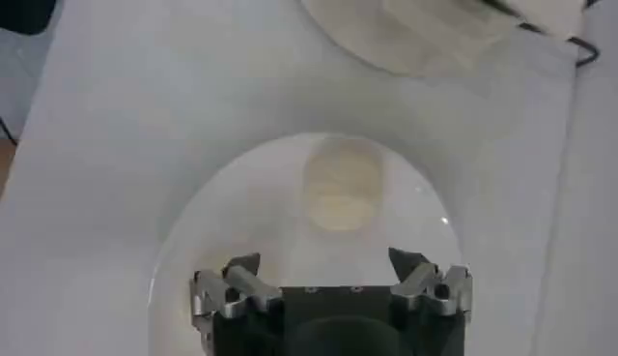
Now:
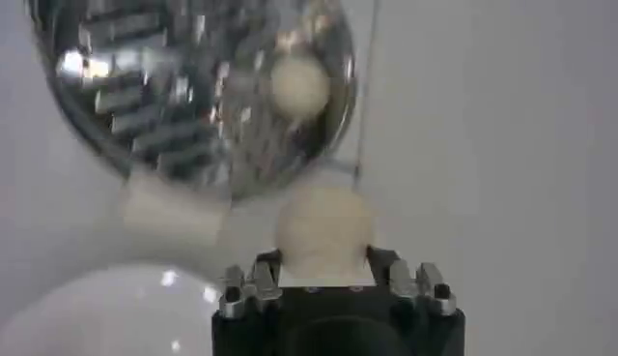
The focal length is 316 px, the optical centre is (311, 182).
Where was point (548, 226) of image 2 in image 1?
out of view
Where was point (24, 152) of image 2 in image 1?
[214, 22]
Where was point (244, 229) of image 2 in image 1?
[435, 158]
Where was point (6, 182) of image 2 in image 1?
[196, 55]
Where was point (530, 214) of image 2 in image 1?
out of view
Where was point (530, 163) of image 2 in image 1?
out of view
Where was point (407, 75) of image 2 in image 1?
out of view
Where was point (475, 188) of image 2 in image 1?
out of view
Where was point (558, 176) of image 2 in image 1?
out of view
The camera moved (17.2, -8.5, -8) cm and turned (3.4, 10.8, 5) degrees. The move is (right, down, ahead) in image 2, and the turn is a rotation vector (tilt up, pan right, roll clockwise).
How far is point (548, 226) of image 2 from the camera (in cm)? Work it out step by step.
Match in image 1: out of view, so can't triangulate
Depth by eye ≈ 39.2 cm
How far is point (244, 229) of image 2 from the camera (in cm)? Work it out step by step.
Match in image 1: (435, 158)
Lens distortion: small
Corrected for the turn = (435, 158) rotated by (-3.4, -10.8, -5) degrees = (368, 170)
Parallax in x = 368 − 244 = 124 px
Pixels from centre = 368 − 311 = 57 px
Depth = (focal length × move right − pixels from centre × move ahead) ÷ parallax = (316 × 17.2 − 57 × (-8)) ÷ 124 = (5435.2 − (-456)) ÷ 124 = 5891.2 ÷ 124 = 47.5 cm
